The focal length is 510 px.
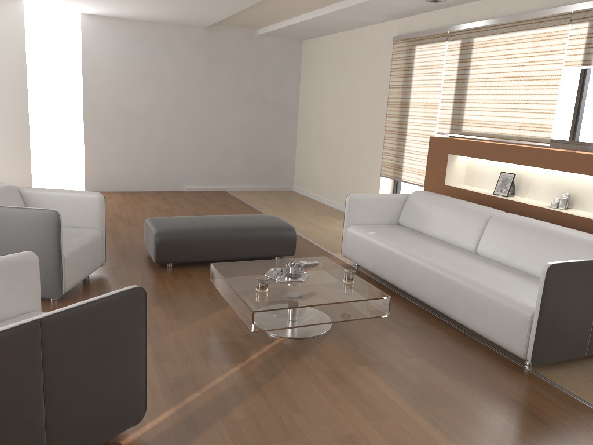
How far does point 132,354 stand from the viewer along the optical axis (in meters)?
2.07

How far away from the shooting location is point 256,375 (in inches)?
107

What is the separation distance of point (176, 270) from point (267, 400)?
2082 millimetres

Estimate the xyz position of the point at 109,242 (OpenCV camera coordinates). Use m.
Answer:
(-1.84, 0.20, 5.05)

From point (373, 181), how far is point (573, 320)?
395 centimetres

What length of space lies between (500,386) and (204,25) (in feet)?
21.6

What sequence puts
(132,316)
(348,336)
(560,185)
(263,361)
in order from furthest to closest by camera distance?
(560,185) → (348,336) → (263,361) → (132,316)

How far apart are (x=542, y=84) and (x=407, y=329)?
2.42 meters

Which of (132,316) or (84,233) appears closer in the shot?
(132,316)

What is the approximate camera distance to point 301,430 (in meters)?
2.28

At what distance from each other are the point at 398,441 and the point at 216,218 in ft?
9.85

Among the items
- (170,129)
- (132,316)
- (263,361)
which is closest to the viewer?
(132,316)

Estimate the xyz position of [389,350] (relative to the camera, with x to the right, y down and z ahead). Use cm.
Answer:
(56, 77, 311)

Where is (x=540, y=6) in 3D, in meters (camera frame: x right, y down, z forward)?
(2.03, -1.80, 4.28)

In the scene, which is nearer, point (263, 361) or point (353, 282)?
point (263, 361)

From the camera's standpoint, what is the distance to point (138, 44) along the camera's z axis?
24.7 feet

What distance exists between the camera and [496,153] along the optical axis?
4635 millimetres

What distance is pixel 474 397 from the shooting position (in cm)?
264

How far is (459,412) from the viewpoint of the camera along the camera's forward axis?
2490 mm

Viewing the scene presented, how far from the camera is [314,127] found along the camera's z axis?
8.21 m

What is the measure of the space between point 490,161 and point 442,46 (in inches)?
52.6

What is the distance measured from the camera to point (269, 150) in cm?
871
